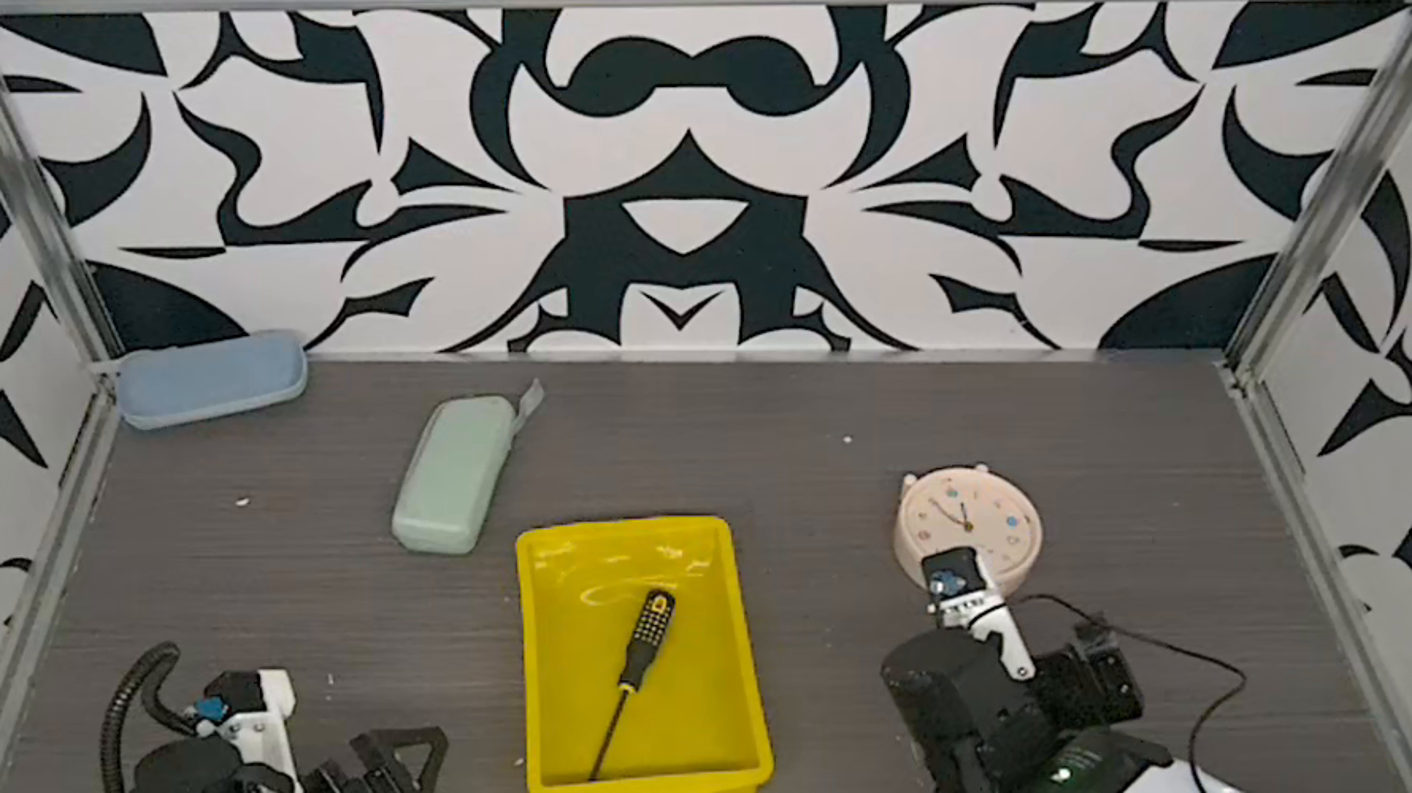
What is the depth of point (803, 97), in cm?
105.7
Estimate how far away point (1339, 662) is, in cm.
103.4
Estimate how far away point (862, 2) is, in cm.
99.4
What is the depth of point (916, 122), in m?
1.087
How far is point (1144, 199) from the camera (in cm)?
114.3
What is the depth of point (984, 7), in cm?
99.4
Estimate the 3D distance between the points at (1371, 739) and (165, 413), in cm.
111.6
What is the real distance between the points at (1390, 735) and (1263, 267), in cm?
46.9
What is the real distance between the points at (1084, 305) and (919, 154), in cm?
26.6
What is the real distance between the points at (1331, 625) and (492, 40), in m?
0.897
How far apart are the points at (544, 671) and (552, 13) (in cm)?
53.9
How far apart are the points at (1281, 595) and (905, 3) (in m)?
0.614
